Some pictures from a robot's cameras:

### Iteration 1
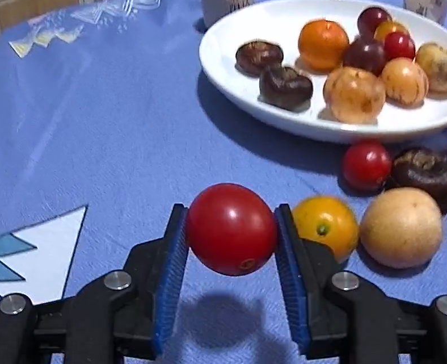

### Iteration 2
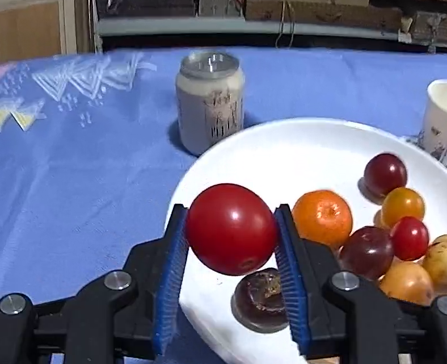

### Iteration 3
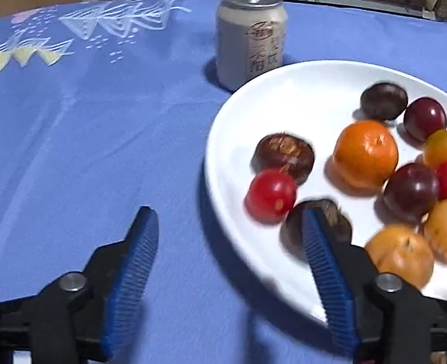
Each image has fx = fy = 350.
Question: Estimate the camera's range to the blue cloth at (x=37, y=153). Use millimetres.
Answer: 261 mm

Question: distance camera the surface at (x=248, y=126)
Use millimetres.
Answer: 256 mm

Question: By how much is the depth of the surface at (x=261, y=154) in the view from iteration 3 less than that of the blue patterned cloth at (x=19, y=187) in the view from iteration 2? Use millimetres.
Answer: 70 mm

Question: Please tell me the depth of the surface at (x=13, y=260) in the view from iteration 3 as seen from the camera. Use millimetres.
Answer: 199 mm

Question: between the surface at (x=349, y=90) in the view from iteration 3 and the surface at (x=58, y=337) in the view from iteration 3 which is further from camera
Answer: the surface at (x=349, y=90) in the view from iteration 3

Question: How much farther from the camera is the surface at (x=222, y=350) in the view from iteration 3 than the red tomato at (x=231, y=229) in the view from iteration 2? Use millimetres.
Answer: 70 mm

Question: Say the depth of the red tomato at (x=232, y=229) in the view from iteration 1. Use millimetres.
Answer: 104 mm

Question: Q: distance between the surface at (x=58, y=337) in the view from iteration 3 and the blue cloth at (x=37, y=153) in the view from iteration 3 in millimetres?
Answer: 239 mm

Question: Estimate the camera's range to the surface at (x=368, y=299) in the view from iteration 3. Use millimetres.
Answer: 77 mm

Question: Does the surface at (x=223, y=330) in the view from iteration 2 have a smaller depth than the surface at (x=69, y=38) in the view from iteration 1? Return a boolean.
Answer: true

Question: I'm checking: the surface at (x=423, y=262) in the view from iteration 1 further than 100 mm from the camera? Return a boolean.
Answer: true

